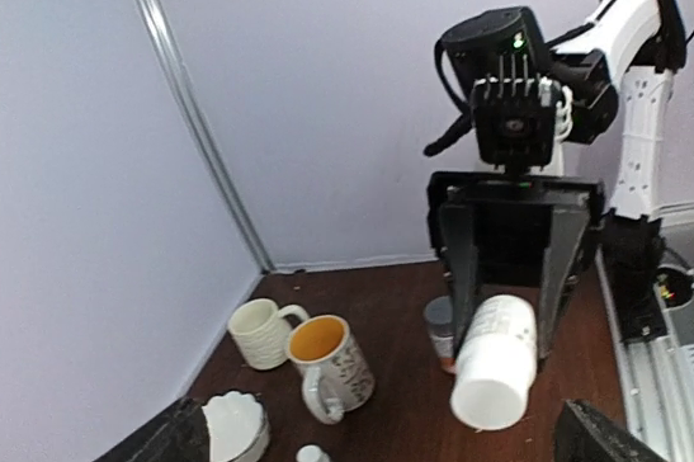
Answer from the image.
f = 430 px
the small white bottle at x=311, y=458 L/R of the gripper:
left
wrist frame vert delta from the gripper axis to the small white bottle at x=311, y=458:
down 36.2 cm
forward gap from the fingertips along the approach axis to the small white bottle at x=311, y=458:
21.5 cm
